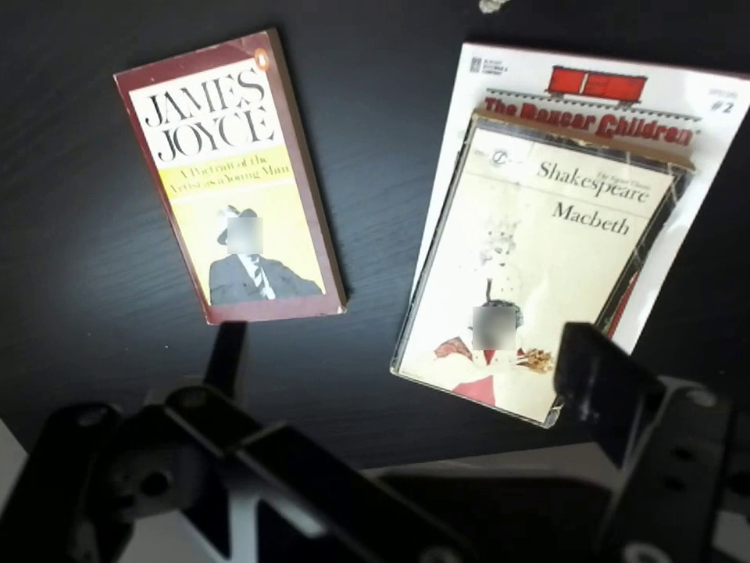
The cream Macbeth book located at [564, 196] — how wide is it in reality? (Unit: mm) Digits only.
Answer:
108
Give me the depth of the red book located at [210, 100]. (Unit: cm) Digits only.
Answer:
34.2
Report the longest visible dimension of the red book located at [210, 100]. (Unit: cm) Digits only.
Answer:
18.0
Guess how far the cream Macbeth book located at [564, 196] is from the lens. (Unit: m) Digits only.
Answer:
0.298
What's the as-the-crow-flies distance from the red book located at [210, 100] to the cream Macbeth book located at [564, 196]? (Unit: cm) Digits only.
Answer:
20.5
